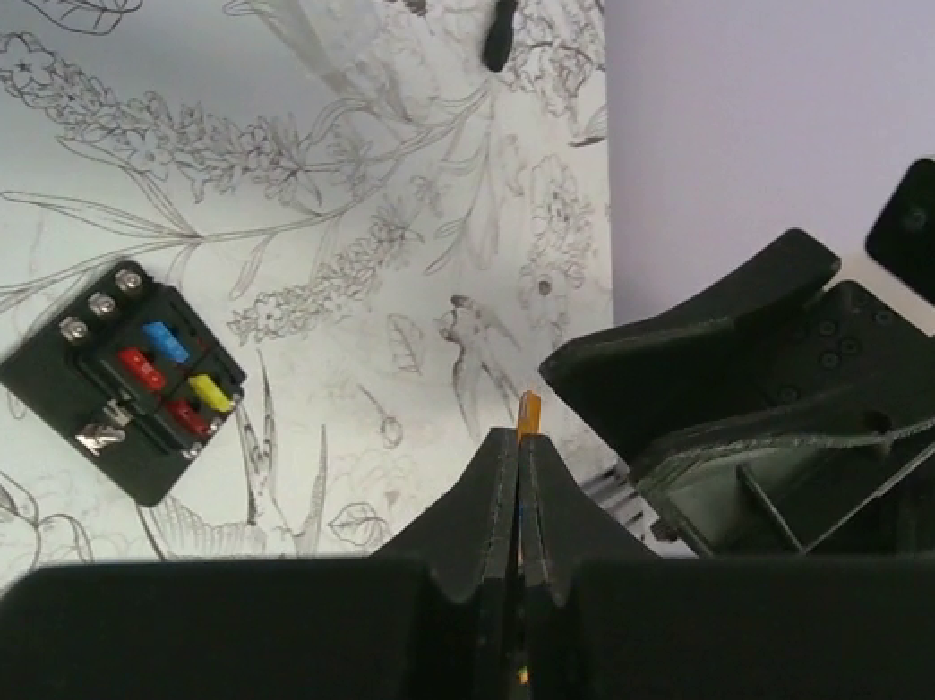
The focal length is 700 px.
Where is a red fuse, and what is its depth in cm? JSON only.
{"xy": [135, 358], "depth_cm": 27.2}
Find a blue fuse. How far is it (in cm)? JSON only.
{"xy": [158, 332], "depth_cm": 28.1}
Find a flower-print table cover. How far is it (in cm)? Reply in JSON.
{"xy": [386, 228], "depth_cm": 44.9}
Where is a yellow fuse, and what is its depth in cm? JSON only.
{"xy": [214, 398], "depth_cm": 30.3}
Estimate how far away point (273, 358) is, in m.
0.37
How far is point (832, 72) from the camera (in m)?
0.71
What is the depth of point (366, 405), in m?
0.43
